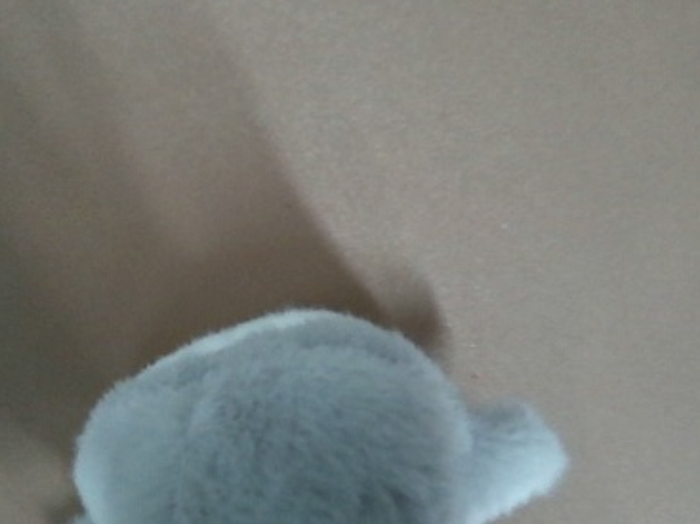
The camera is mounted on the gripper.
Operator: Next, the distance between point (594,401) and point (670,477). Use cm.
Robot: 4.1 cm
Operator: Relative to the camera, is point (311,444) nearer than point (685,284)?
Robot: Yes
Operator: Estimate the distance that separates point (685,284) and point (380,56). Use cm.
Robot: 9.9 cm
Operator: How far apart are point (311,444) and point (157,290) in real space, point to point in cm?
Robot: 5.5 cm
Operator: Estimate depth: point (157,290). Use cm.
Robot: 15.7 cm
